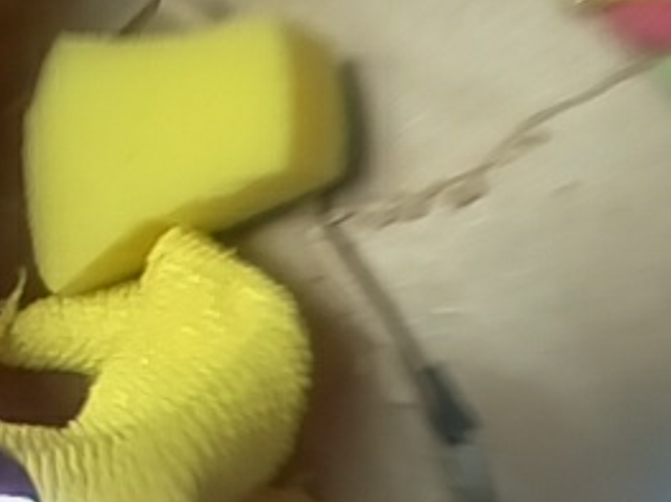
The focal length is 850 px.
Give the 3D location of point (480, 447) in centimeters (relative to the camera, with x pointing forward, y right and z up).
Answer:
(15.2, 2.6, -3.5)

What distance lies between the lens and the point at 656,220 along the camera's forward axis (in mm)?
137

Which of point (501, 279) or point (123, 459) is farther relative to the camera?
point (501, 279)

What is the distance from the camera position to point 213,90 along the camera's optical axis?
134 millimetres

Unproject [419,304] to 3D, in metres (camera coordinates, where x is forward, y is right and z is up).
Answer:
(0.155, 0.015, -0.010)

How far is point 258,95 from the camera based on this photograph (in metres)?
0.131

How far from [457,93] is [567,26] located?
0.072 ft

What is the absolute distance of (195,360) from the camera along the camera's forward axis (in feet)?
0.429

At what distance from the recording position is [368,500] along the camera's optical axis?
0.160 meters

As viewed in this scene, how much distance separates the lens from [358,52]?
0.507ft

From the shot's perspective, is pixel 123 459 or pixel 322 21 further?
pixel 322 21

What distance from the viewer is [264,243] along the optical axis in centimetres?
16.4

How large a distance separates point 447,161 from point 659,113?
0.120ft

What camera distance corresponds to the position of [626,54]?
13.6 cm

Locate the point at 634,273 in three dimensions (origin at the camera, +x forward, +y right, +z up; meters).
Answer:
(0.140, 0.050, -0.004)

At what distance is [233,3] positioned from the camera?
0.533ft

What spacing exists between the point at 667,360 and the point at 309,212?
68 mm

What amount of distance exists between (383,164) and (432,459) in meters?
0.055

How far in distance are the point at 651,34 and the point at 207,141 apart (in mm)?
72

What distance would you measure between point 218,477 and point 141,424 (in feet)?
0.044

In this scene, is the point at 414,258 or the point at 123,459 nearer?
the point at 123,459
